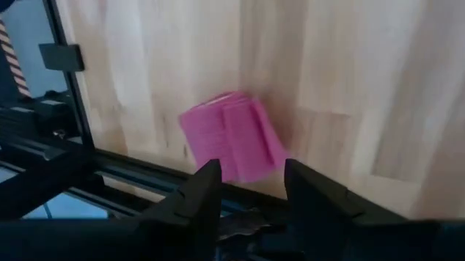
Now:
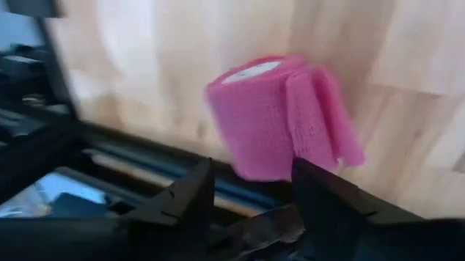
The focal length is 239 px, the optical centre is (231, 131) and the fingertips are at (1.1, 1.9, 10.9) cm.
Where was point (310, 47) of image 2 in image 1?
[253, 84]
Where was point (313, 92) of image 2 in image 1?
[250, 116]
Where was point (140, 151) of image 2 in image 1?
[138, 170]
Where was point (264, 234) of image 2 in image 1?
[227, 229]
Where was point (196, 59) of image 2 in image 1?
[177, 97]
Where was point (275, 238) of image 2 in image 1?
[233, 232]
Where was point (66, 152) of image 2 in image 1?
[80, 173]
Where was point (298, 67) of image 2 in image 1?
[238, 98]
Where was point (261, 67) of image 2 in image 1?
[217, 100]
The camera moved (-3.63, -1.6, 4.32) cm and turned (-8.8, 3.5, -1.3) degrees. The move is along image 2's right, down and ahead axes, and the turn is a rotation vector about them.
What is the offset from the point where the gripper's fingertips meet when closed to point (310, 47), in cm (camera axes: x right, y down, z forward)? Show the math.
In image 1: (253, 84)
Lens distortion: small
Corrected for the turn = (253, 84) rotated by (8.8, -3.5, 1.3) degrees = (240, 45)
Parallax in x = 240 - 310 = -70 px
Pixels from centre = 240 - 231 = 9 px
Depth = (focal length · move right - pixels from centre · move ahead) / parallax = (239 · (-3.63) - 9 · 4.32) / (-70) = (-867.57 - 38.88) / (-70) = -906.45 / (-70) = 12.9 cm
Right of the camera = (x - centre x) · depth / focal length = (310 - 231) · 12.9 / 239 = 4.3 cm
Down from the camera = (y - centre y) · depth / focal length = (47 - 131) · 12.9 / 239 = -4.5 cm
From the fingertips = (right, down, depth) - fingertips = (4.3, -4.5, 12.9) - (1.1, 1.9, 10.9) = (3.2, -6.4, 2.0) cm
Between the fingers? no
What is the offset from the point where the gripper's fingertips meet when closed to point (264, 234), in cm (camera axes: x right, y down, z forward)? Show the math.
In image 1: (227, 229)
Lens distortion: small
Corrected for the turn = (227, 229) rotated by (8.8, -3.5, 1.3) degrees = (211, 188)
Parallax in x = 211 - 264 = -53 px
Pixels from centre = 211 - 231 = -20 px
Depth = (focal length · move right - pixels from centre · move ahead) / parallax = (239 · (-3.63) - (-20) · 4.32) / (-53) = (-867.57 - (-86.4)) / (-53) = -781.17 / (-53) = 14.7 cm
Right of the camera = (x - centre x) · depth / focal length = (264 - 231) · 14.7 / 239 = 2.0 cm
Down from the camera = (y - centre y) · depth / focal length = (234 - 131) · 14.7 / 239 = 6.3 cm
From the fingertips = (right, down, depth) - fingertips = (2.0, 6.3, 14.7) - (1.1, 1.9, 10.9) = (0.9, 4.4, 3.8) cm
Between the fingers? no
